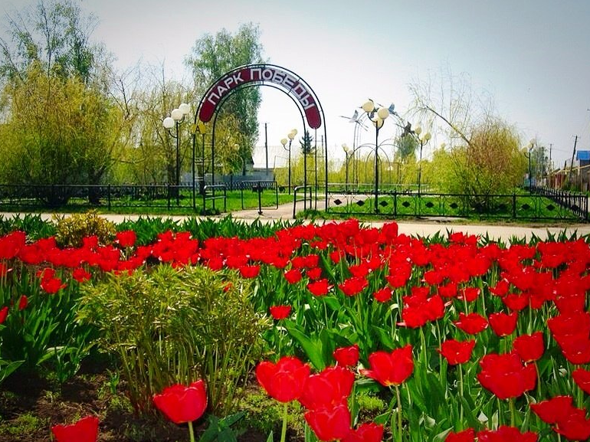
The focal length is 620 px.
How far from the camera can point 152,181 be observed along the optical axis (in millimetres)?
28667

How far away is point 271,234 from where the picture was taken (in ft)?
22.0

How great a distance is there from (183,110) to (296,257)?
1309 cm

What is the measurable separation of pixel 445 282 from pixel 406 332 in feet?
3.38

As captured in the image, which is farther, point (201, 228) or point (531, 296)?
point (201, 228)

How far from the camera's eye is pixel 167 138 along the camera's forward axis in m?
27.1

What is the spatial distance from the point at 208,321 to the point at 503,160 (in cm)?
1532

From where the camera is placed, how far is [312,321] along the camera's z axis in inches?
138

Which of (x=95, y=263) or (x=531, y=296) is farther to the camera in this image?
(x=95, y=263)

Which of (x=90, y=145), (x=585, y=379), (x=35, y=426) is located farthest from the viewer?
(x=90, y=145)

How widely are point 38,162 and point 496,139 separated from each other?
564 inches

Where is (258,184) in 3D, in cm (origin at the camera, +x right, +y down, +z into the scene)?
(-96, -95, 1654)

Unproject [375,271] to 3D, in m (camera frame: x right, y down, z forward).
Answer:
(0.57, 0.36, 4.41)

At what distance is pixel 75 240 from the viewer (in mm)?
7141

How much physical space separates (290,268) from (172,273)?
1.32 m

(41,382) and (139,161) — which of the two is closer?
(41,382)

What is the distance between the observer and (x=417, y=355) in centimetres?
306

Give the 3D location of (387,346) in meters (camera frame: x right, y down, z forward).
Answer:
(0.44, 0.60, 2.97)

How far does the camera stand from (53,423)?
260cm

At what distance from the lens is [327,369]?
56.4 inches

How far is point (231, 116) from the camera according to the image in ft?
110

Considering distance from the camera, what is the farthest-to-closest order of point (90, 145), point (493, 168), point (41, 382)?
point (90, 145) → point (493, 168) → point (41, 382)

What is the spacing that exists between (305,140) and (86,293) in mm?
14691
